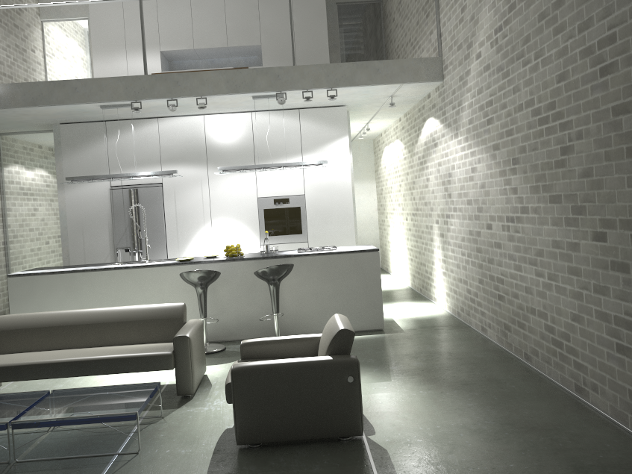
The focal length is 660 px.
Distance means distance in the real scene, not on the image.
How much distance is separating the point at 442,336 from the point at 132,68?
7535 millimetres

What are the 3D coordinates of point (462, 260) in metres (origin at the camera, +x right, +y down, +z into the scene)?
(1.76, 0.29, 8.01)

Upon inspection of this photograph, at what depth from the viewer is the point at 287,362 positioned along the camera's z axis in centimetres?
430

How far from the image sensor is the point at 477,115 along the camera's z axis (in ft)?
22.7

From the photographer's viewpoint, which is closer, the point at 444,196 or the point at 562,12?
the point at 562,12

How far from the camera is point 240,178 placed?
9.70 m

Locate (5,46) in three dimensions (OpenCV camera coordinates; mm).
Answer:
(-5083, -3116, 10710)

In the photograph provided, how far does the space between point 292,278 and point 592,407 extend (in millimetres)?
3970

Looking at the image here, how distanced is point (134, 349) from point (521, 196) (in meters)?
3.59

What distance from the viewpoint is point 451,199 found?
328 inches

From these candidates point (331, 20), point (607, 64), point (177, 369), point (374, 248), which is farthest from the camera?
point (331, 20)

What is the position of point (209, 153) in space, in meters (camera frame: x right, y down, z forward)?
(-1.57, -1.23, 9.67)

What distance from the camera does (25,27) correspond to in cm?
1161

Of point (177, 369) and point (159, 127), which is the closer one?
point (177, 369)

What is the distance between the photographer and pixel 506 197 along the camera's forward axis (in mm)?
6204

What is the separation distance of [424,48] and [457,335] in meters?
4.18

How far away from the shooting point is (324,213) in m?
9.77

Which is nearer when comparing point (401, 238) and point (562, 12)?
point (562, 12)

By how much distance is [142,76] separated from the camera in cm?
812

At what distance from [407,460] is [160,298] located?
4.61 meters

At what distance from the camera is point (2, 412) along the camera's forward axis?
4.58 m

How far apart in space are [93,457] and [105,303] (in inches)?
145

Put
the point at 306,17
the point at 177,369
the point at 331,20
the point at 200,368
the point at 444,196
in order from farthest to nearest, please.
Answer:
the point at 331,20 > the point at 306,17 > the point at 444,196 > the point at 200,368 > the point at 177,369
